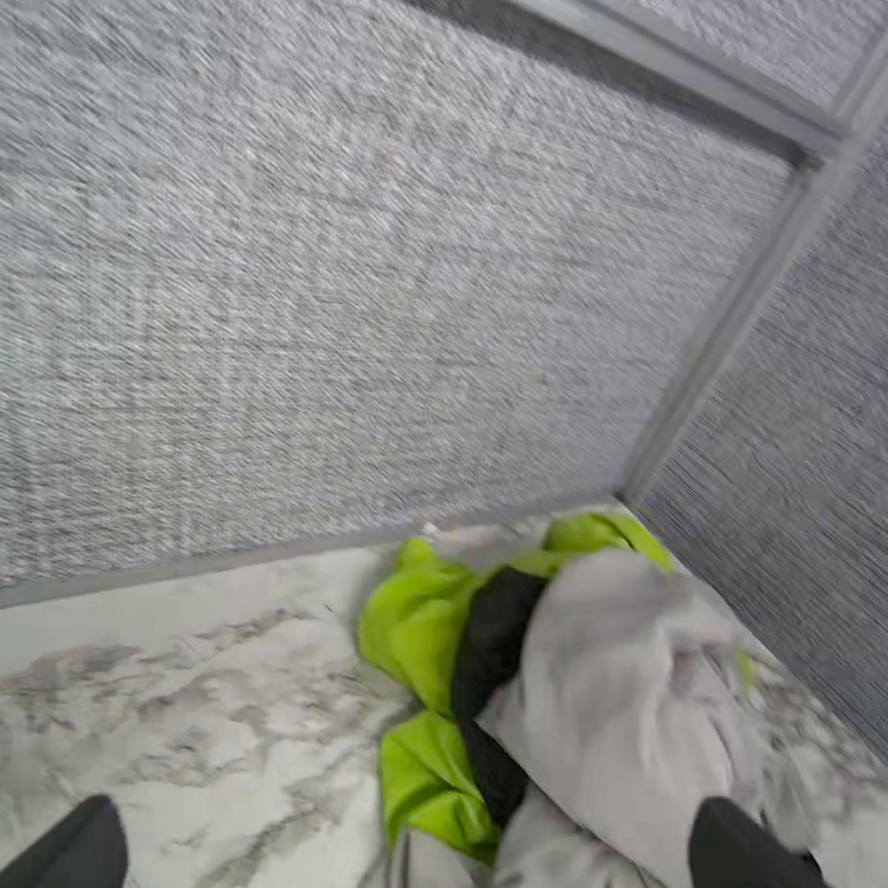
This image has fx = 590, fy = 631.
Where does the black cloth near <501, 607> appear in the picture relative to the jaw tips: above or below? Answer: above
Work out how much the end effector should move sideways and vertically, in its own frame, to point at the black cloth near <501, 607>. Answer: right 8.3 cm and down 19.8 cm
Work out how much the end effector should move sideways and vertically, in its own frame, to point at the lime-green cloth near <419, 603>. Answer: right 2.1 cm and down 23.0 cm
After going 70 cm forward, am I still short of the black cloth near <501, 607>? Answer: no
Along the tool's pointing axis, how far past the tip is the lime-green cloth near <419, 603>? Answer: 36.2 cm
